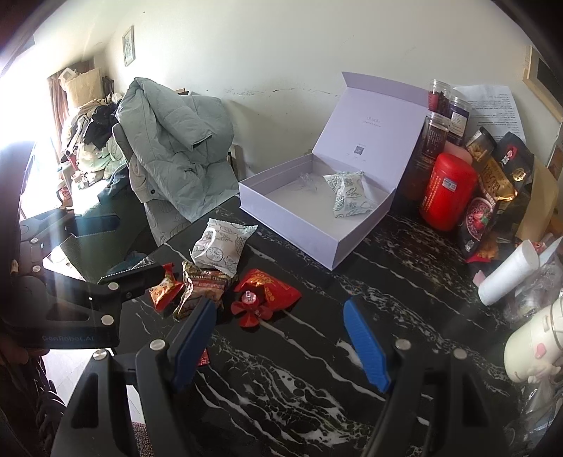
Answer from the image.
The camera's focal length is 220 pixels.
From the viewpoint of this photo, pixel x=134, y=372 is 59 mm away.
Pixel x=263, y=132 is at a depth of 816 mm.
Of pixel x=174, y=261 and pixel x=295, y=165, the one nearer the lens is pixel x=174, y=261.
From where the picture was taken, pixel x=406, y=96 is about 345 mm away.
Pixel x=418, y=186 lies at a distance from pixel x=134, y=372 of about 541 mm.
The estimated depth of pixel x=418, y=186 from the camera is 407 mm.
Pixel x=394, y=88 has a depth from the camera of 346 mm.
